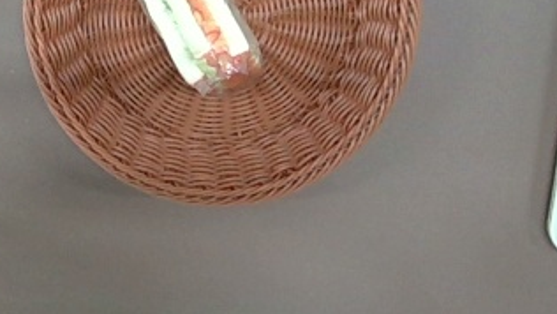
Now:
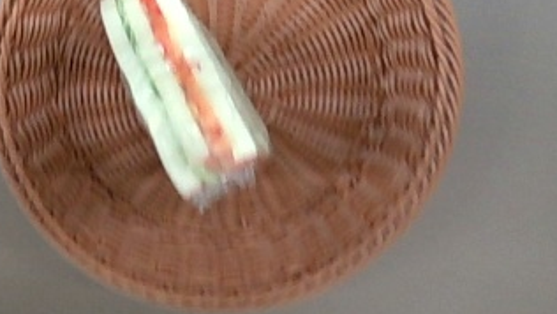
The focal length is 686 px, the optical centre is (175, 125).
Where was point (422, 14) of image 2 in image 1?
out of view
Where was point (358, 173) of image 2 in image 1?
[336, 90]
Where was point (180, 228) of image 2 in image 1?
[185, 138]
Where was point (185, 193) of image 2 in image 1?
[191, 81]
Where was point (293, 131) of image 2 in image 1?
[281, 53]
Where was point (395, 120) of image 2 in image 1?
[367, 43]
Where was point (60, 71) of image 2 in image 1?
[86, 1]
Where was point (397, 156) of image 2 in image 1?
[367, 72]
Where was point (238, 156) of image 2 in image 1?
[234, 52]
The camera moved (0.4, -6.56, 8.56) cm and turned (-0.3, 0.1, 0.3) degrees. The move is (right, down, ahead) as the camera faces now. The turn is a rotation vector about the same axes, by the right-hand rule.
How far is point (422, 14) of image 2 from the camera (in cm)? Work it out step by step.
Same point in image 1: out of view, so can't triangulate
Estimated depth ~ 40.6 cm
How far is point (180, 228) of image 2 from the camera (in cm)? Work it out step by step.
Same point in image 1: (185, 138)
Lens distortion: small
Without the rotation = (185, 138) rotated by (0.3, -0.1, -0.3) degrees = (184, 134)
Disparity in y = 134 - 228 = -94 px
Pixels from centre = 134 - 125 = 9 px
Depth = (focal length * move down - pixels from centre * move ahead) / disparity = (686 * (-6.56) - 9 * 8.56) / (-94) = (-4500.16 - 77.04) / (-94) = -4577.2 / (-94) = 48.7 cm
